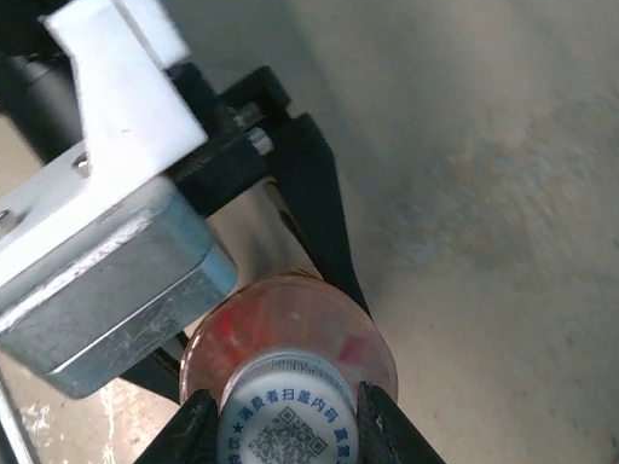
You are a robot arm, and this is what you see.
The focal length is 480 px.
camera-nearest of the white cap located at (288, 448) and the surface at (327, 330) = white cap located at (288, 448)
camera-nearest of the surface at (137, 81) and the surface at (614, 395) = surface at (137, 81)
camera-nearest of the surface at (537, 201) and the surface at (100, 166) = surface at (100, 166)
